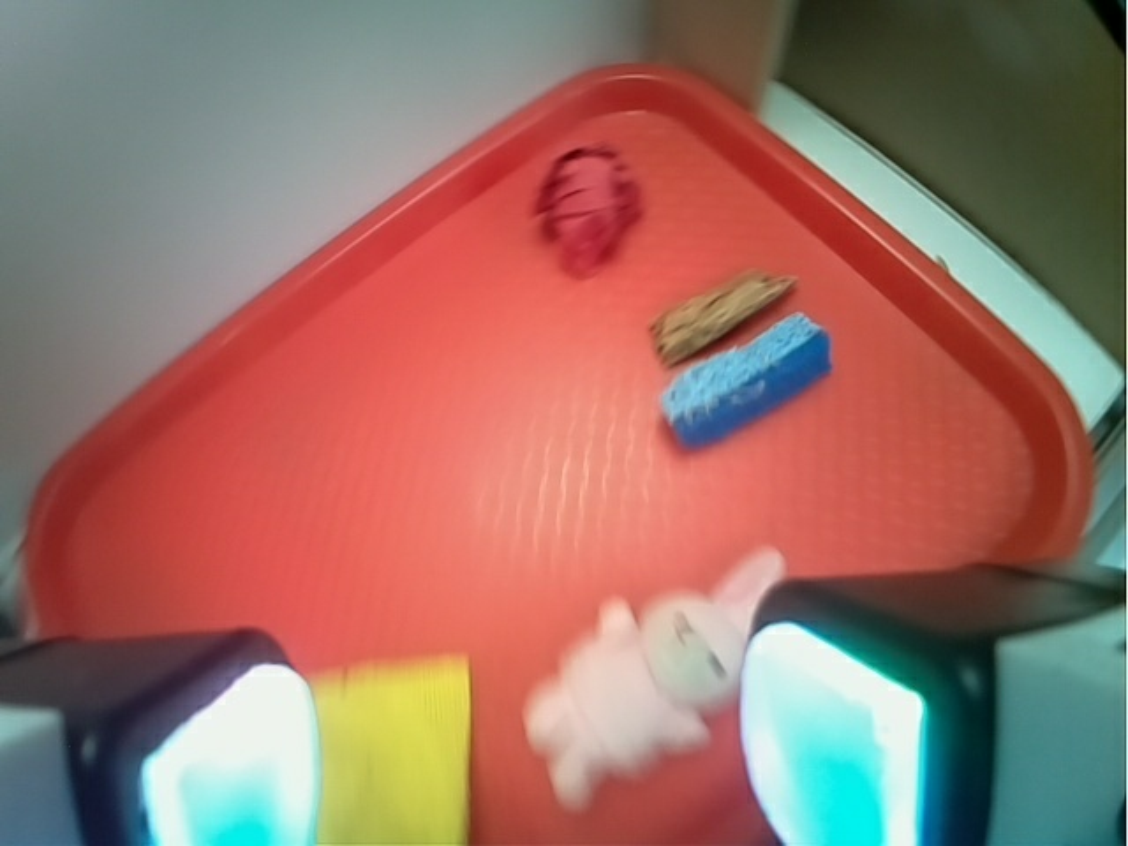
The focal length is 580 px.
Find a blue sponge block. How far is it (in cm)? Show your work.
Pixel: (737, 386)
Opposite edges: (668, 422), (830, 338)
Apparent size = √((830 - 668)² + (422 - 338)²) = 182 px
Physical size ≈ 7.2 cm
Depth = focal length · physical size / apparent size = 580 · 7.2 / 182 = 22.9 cm
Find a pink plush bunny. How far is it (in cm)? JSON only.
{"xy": [631, 691], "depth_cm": 19.8}
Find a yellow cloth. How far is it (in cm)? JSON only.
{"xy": [393, 721], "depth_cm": 21.6}
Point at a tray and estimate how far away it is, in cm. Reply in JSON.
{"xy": [416, 457], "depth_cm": 25.2}
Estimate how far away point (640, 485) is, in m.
0.235
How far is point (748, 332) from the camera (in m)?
0.248
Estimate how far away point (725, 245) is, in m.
0.259
